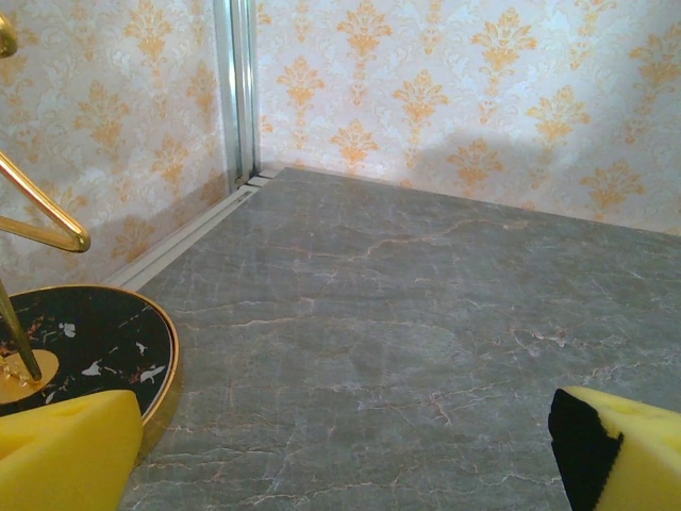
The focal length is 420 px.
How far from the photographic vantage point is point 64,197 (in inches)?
13.33

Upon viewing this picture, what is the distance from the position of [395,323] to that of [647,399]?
15.5 centimetres

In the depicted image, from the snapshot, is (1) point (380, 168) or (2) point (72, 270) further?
(1) point (380, 168)

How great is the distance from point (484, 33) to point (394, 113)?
0.119 m

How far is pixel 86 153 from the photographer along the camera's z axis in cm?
35.0

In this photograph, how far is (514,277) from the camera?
1.141 ft

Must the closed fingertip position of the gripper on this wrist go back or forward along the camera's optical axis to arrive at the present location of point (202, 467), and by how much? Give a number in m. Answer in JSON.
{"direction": "forward", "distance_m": 0.104}

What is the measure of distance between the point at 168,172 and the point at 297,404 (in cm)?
32.0

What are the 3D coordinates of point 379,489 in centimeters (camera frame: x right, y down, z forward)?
(2.0, 10.8, 19.3)

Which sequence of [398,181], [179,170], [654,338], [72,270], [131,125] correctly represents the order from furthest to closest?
[398,181], [179,170], [131,125], [72,270], [654,338]

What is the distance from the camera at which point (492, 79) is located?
430 millimetres

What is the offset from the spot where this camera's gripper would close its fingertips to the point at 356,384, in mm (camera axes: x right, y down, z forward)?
(11, 40, 151)

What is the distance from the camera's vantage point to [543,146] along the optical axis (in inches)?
17.41

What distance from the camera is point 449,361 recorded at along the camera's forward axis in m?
0.264

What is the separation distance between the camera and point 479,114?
44.9cm

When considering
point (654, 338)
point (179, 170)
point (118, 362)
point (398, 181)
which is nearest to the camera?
point (118, 362)

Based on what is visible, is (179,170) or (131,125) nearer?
(131,125)

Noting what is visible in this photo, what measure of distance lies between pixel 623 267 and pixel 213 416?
1.182 ft

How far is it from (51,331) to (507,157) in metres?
0.444

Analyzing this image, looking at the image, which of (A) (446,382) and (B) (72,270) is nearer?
(A) (446,382)

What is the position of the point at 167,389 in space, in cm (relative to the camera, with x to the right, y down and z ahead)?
(-8.5, 6.7, 21.2)

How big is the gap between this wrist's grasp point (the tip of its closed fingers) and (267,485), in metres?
0.126

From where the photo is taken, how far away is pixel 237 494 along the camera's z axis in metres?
0.188

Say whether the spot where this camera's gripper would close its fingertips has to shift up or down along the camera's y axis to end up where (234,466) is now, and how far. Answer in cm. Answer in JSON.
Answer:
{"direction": "down", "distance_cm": 6.6}

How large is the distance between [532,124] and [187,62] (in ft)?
1.207

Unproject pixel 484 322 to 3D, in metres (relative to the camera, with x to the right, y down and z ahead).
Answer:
(0.107, 0.047, 0.298)

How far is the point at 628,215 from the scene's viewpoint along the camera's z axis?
44.5 cm
